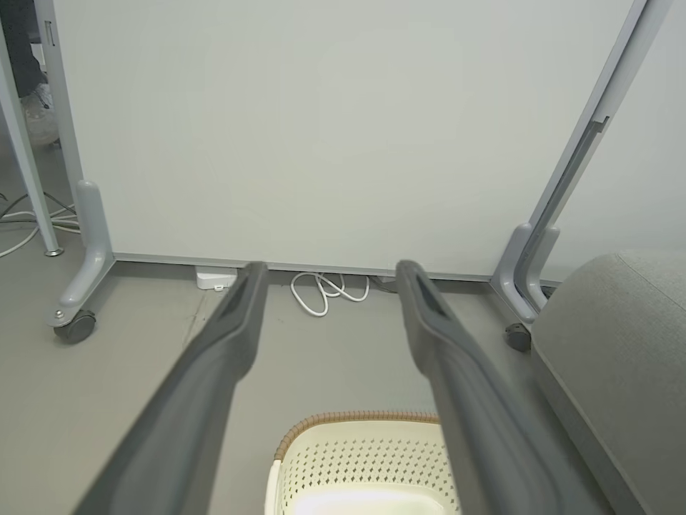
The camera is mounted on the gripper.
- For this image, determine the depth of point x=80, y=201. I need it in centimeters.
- About 66.7 centimeters from the camera.
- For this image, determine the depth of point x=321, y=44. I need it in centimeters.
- About 57.1 centimeters from the camera.
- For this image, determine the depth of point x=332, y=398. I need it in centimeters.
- About 63.7 centimeters from the camera.
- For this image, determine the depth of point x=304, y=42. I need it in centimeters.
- About 56.7 centimeters from the camera.
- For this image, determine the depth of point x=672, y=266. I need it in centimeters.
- About 50.3 centimeters from the camera.
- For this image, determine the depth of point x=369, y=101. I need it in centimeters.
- About 63.2 centimeters from the camera.
